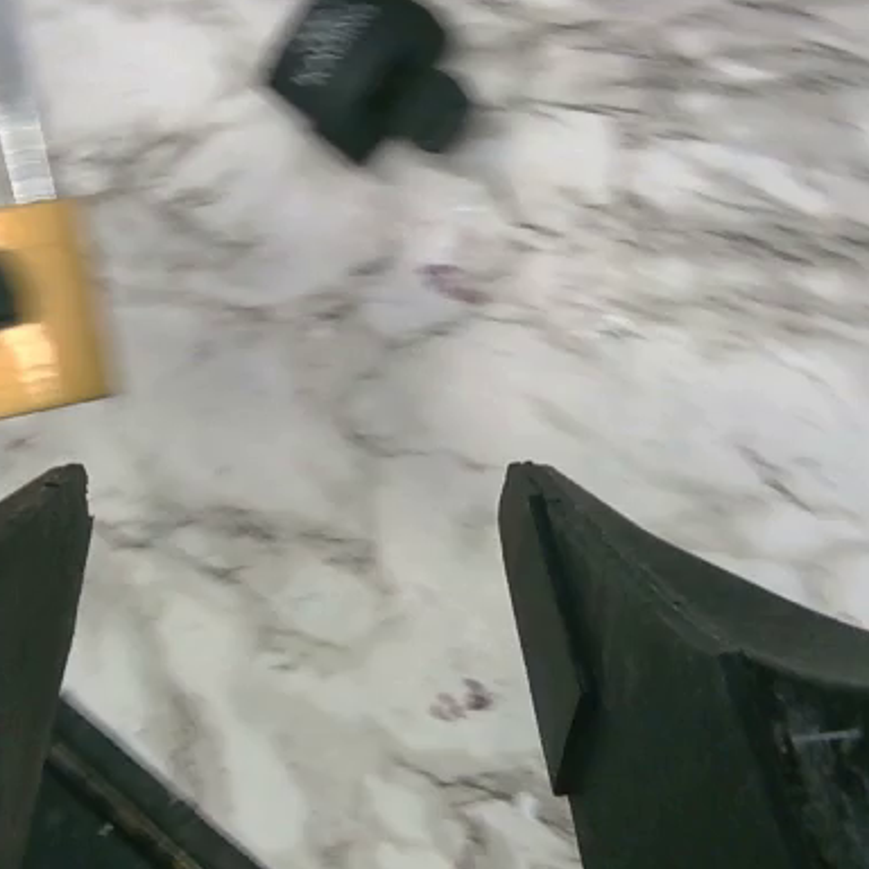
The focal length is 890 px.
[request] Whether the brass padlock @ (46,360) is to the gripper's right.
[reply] no
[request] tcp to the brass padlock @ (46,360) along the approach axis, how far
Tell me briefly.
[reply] 0.042 meters from the fingertips.
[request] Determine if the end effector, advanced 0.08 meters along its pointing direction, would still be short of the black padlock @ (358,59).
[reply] yes
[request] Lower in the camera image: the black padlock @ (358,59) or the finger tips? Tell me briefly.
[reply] The finger tips are lower in the camera image.
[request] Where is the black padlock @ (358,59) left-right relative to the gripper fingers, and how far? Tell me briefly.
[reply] About 0.014 meters to the right, I think.
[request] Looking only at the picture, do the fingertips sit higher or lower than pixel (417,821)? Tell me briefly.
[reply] In the picture, the fingertips appear higher than pixel (417,821).
